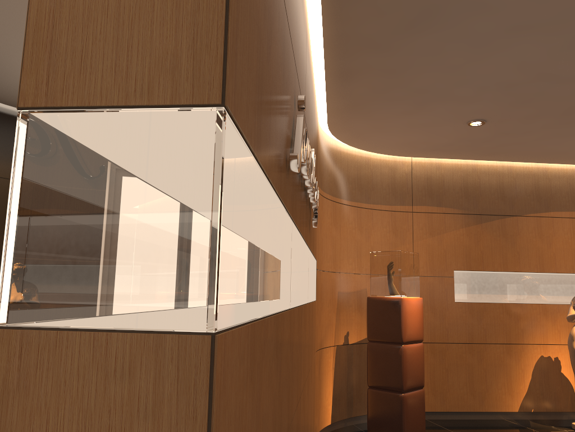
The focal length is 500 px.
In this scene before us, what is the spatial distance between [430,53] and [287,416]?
2.84 metres

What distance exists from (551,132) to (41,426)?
5802 millimetres

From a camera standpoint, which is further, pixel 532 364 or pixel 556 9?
pixel 532 364

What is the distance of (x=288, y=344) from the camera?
2131 millimetres

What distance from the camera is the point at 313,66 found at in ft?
13.4

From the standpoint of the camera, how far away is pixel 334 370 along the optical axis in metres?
5.63

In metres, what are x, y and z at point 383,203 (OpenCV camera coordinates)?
(1.24, -0.16, 6.45)

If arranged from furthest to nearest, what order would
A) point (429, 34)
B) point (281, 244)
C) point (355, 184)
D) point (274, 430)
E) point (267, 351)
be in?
1. point (355, 184)
2. point (429, 34)
3. point (281, 244)
4. point (274, 430)
5. point (267, 351)

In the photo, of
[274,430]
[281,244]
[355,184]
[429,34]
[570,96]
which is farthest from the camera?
[355,184]

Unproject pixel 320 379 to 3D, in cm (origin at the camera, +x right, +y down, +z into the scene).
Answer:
(35, 173, 526)

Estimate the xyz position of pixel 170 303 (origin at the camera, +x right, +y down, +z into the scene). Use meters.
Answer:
(-0.20, 0.15, 0.86)

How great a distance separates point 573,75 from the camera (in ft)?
13.2

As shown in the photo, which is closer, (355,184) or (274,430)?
(274,430)

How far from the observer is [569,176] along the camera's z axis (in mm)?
6805

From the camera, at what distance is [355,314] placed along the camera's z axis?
602cm

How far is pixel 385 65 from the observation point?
12.9 ft

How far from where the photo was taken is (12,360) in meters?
0.87

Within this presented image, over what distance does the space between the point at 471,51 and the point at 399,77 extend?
64 cm

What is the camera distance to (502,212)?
6643mm

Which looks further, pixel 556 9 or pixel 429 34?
pixel 429 34

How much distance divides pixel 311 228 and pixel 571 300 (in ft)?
13.0

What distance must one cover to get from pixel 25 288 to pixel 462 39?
341cm

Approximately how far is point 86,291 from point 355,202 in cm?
549
